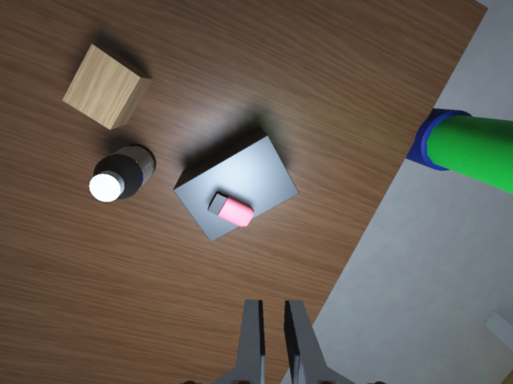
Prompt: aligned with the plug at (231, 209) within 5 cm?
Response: yes

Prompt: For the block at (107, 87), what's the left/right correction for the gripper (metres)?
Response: Estimate: 0.169 m to the left.

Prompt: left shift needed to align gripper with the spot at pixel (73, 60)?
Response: yes

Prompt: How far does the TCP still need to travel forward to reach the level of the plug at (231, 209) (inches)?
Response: 8.0 in ahead.

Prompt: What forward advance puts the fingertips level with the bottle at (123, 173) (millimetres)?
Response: Approx. 200 mm.

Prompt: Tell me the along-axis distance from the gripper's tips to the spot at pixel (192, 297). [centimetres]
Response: It's 32.8 cm.

